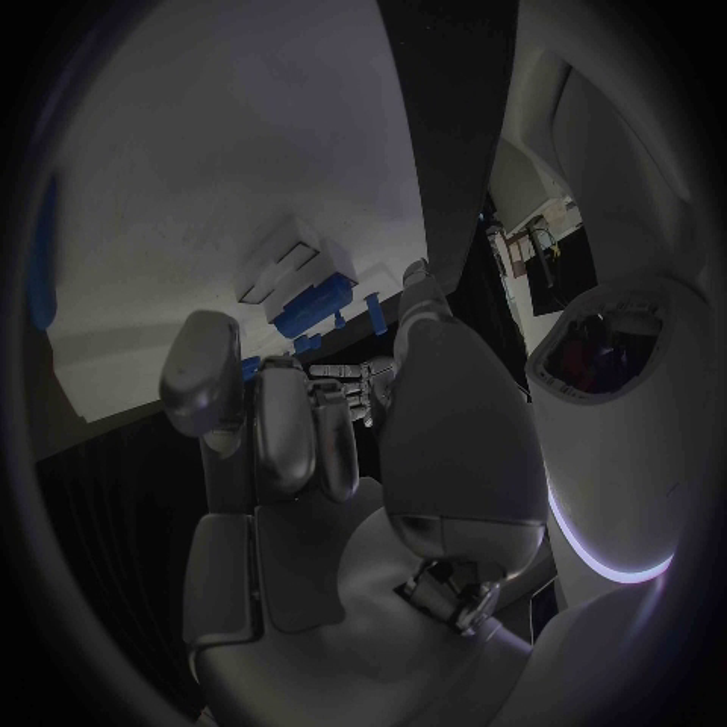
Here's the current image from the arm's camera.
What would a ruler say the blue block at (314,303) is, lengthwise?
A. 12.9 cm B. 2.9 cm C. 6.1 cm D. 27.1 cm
C.
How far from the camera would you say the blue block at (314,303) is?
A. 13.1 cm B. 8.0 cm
A.
